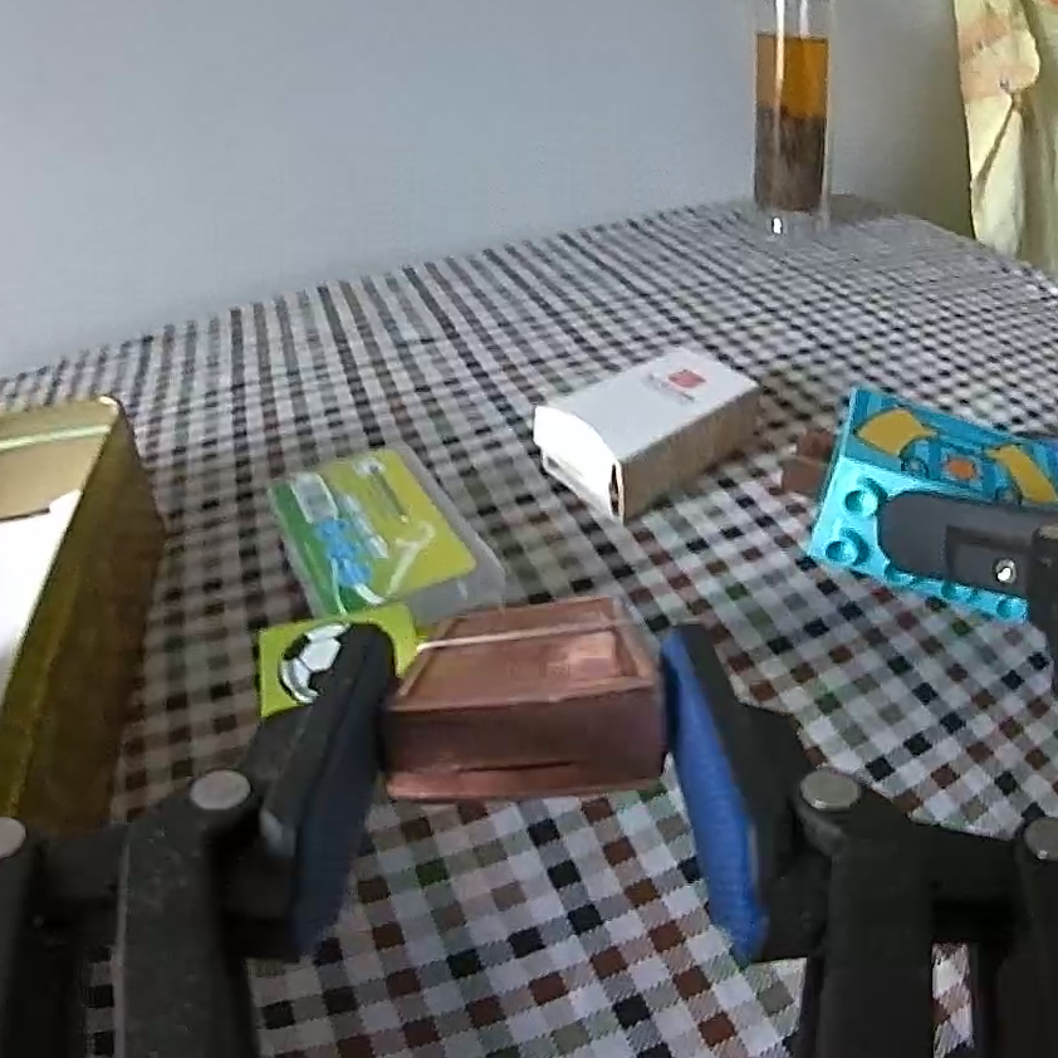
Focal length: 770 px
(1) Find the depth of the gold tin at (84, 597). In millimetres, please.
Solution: 176 millimetres
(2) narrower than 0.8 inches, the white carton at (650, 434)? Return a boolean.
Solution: false
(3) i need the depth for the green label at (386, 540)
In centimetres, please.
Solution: 20.9 centimetres
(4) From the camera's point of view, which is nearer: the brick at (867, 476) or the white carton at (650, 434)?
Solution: the brick
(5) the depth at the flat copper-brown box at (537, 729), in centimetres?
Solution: 10.4 centimetres
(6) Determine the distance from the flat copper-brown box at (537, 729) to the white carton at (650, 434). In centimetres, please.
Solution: 15.6 centimetres
